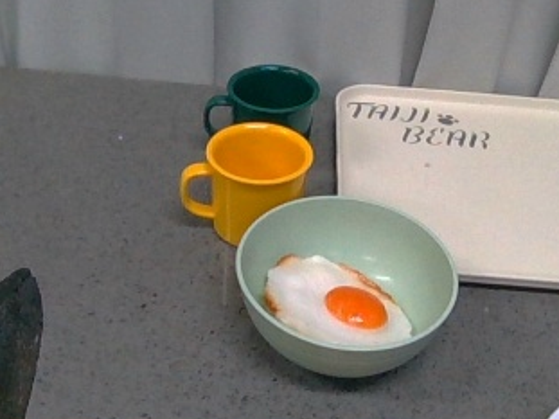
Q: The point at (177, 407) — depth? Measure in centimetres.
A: 42.2 centimetres, roughly.
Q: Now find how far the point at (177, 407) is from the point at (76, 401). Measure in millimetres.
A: Around 58 millimetres, point to point.
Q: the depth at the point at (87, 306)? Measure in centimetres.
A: About 48.2 centimetres from the camera.
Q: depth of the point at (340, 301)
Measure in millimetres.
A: That's 456 millimetres.
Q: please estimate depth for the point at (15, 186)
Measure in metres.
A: I'd estimate 0.587 metres.
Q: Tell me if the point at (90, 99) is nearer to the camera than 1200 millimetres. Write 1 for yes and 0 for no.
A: 1
